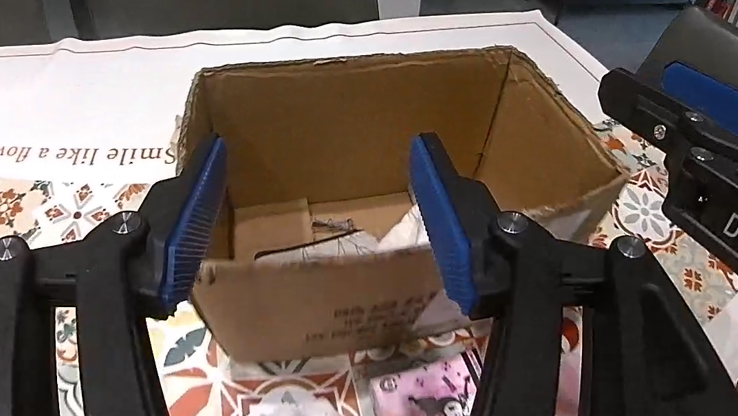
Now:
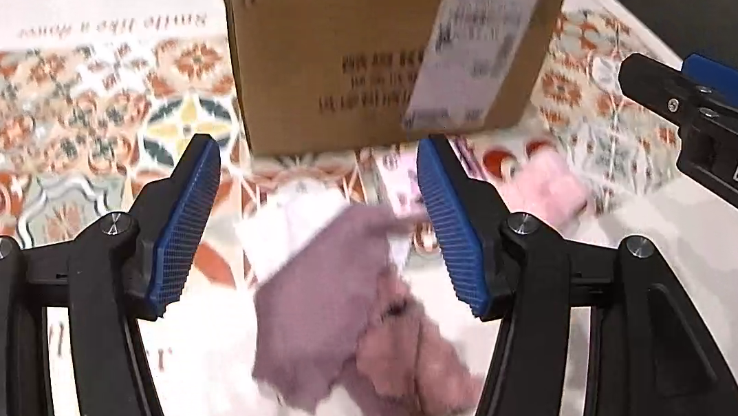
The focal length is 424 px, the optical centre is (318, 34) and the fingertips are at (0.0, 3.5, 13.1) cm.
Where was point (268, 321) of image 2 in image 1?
out of view
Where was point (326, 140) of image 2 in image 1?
[315, 350]
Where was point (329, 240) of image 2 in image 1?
out of view
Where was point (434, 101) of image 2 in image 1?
[443, 318]
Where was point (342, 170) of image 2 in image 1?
[333, 379]
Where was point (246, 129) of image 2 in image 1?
[221, 346]
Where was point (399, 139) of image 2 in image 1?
[399, 340]
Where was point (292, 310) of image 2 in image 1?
out of view
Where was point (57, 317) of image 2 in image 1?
out of view
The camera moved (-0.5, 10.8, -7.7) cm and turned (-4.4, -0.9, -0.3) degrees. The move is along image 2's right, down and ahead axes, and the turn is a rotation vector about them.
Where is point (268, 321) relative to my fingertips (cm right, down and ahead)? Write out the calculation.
In image 1: out of view, so can't triangulate
Depth ≈ 18.4 cm
Right of the camera ≈ -2.6 cm
Down from the camera ≈ 15.0 cm
From the fingertips = (right, down, depth) - fingertips = (-2.6, 15.0, 18.4) - (0.0, 3.5, 13.1) = (-2.6, 11.5, 5.3) cm
Between the fingers? no
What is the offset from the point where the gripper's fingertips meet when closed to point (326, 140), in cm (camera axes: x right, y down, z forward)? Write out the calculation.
In image 1: (315, 350)
Lens distortion: too large to triangulate
Depth ≈ 30.8 cm
Right of the camera ≈ 0.6 cm
Down from the camera ≈ 7.9 cm
From the fingertips = (right, down, depth) - fingertips = (0.6, 7.9, 30.8) - (0.0, 3.5, 13.1) = (0.6, 4.4, 17.7) cm
Between the fingers? no
